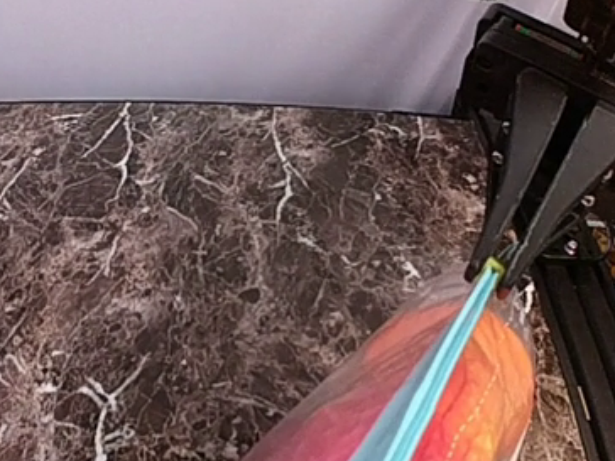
[request] Which is nearer to us in this shot, the spot at (125, 394) or the spot at (157, 76)?
[reply] the spot at (125, 394)
[request] What's the camera depth reading for the spot at (215, 423)?
[reply] 36.3 centimeters
[request] From the spot at (157, 76), how far is the spot at (125, 394)?
[reply] 47.4 centimeters
